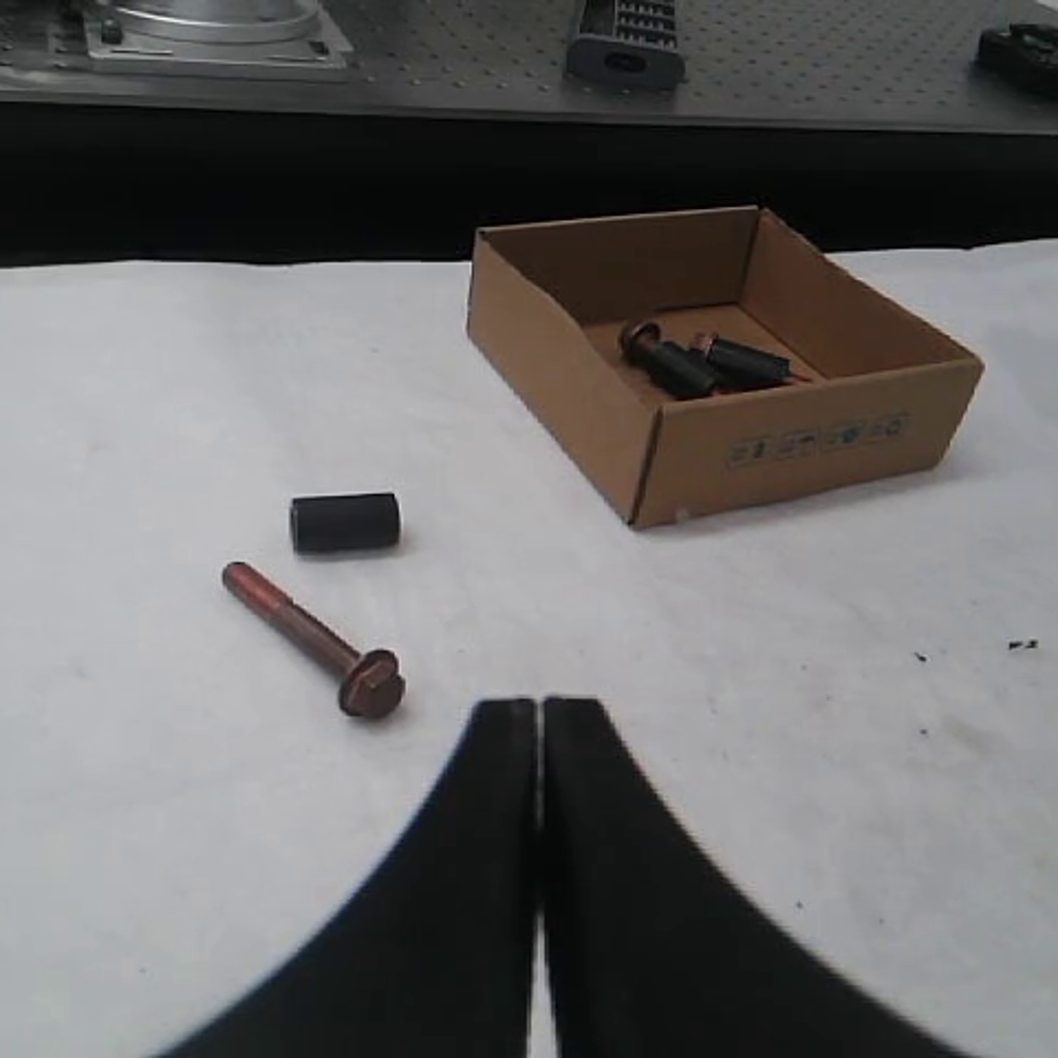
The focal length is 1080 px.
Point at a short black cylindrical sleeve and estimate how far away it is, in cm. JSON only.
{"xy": [344, 521], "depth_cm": 34.3}
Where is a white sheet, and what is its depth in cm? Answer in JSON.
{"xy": [42, 395], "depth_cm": 39.6}
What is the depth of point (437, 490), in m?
0.383
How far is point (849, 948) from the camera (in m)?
0.260
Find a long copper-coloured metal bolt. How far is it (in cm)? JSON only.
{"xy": [309, 640], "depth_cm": 30.3}
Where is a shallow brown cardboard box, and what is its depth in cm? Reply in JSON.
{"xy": [814, 441], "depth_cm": 39.6}
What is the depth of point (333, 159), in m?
0.542
